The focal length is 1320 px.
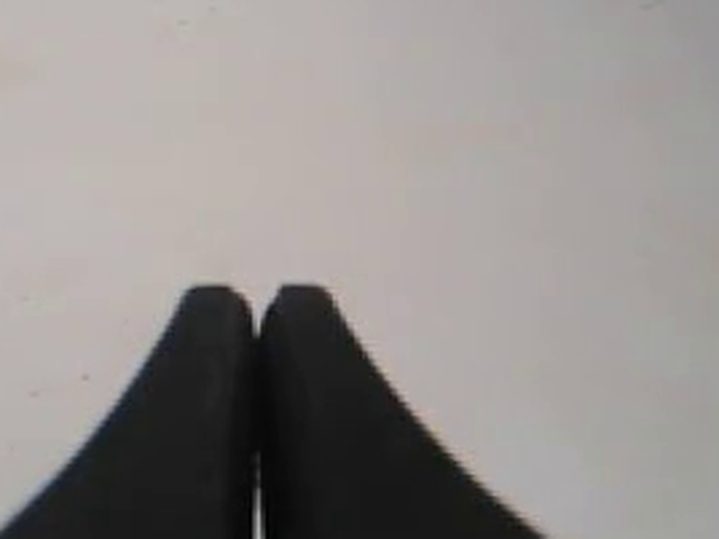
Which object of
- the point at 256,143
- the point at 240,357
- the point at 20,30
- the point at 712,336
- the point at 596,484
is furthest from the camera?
the point at 20,30

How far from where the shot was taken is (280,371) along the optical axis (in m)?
0.101

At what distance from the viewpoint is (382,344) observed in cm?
37.0

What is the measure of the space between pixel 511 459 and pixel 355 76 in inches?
6.74

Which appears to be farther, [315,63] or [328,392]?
[315,63]

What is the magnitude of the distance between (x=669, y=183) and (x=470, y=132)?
64mm

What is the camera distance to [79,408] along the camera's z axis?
1.159ft

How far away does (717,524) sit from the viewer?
12.98 inches

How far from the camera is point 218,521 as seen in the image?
0.080m

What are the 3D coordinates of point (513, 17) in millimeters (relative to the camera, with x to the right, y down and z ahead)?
(57, -93, 490)

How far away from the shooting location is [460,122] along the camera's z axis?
444 mm

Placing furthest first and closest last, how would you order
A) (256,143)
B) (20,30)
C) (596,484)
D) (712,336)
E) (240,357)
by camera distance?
(20,30) → (256,143) → (712,336) → (596,484) → (240,357)

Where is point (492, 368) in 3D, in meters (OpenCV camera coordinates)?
(0.035, 0.026, 0.364)

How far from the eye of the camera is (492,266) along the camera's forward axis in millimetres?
392

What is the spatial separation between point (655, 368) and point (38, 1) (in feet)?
0.916

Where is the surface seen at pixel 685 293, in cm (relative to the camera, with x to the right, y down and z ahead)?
(9.0, 0.6, 38.5)

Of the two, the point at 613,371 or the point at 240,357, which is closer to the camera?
the point at 240,357

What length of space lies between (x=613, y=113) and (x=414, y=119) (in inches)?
2.57

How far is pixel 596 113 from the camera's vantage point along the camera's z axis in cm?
44.7

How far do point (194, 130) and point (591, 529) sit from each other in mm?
190

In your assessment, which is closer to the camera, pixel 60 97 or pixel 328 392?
pixel 328 392

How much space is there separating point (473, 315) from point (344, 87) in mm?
116

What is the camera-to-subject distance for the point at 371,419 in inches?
3.67
